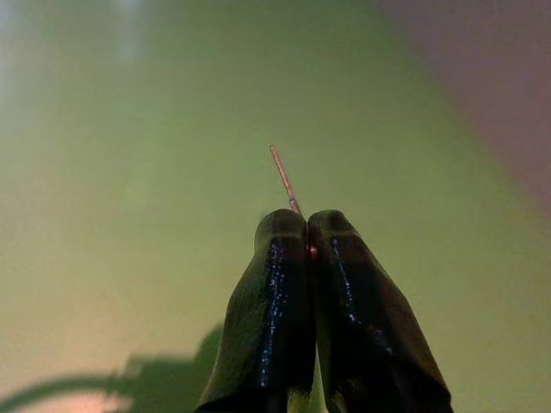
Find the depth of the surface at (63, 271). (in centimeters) 14.4 centimeters.
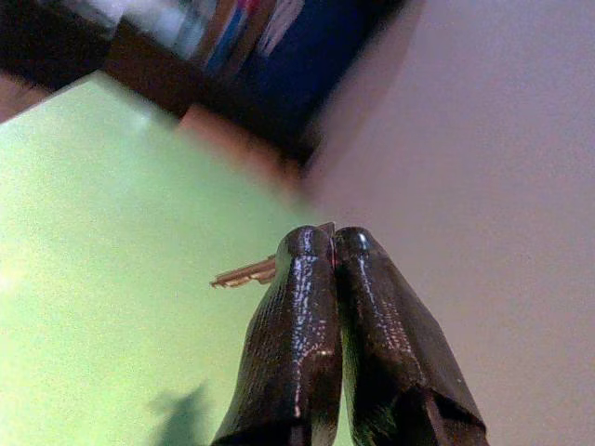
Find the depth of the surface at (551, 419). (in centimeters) 28.5 centimeters.
